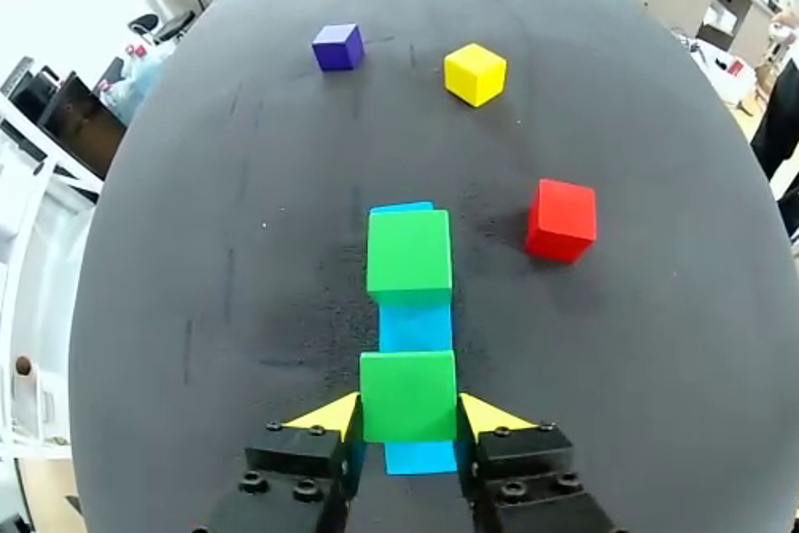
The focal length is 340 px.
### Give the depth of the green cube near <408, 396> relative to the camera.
10 cm

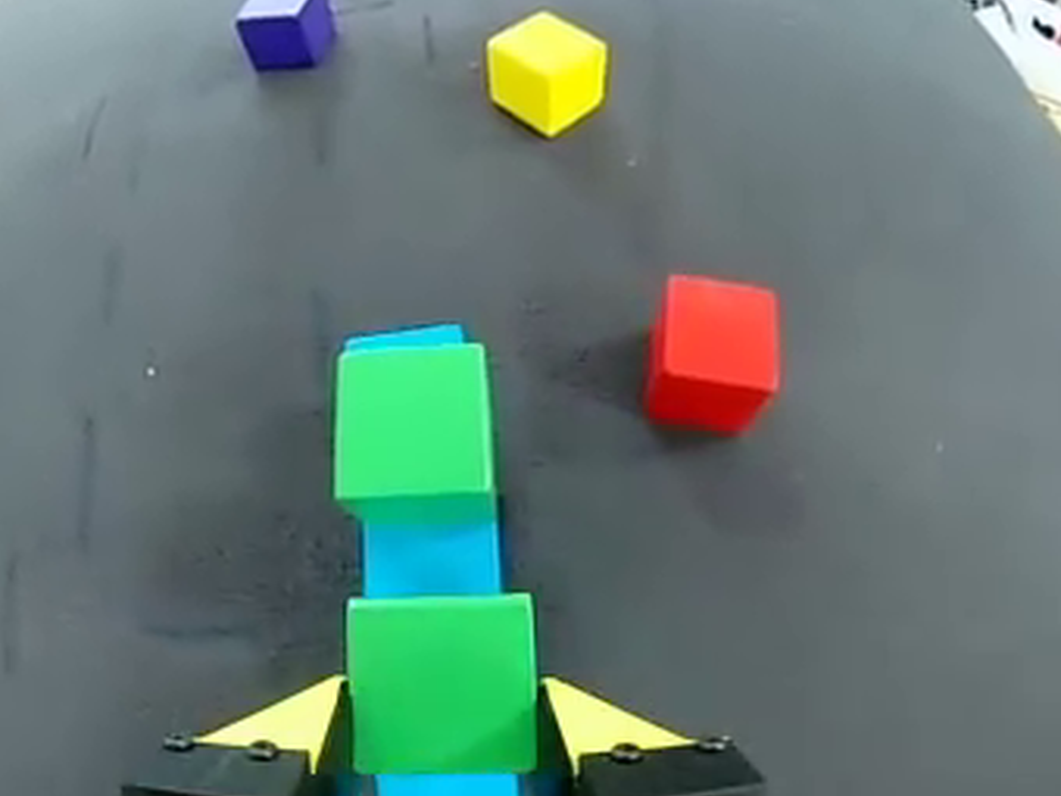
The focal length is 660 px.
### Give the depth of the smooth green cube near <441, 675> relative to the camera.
10 cm

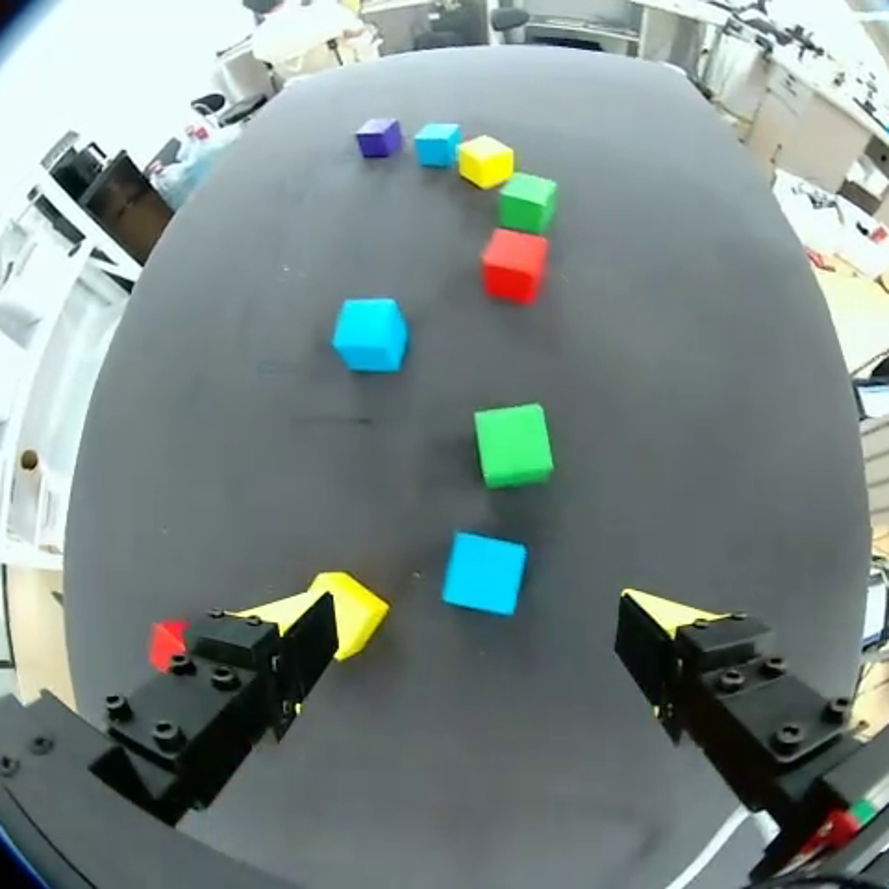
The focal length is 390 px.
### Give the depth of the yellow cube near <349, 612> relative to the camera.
16 cm

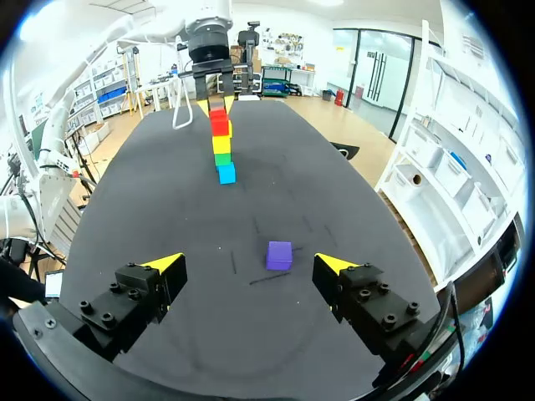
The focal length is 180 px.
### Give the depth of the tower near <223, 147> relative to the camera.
31 cm

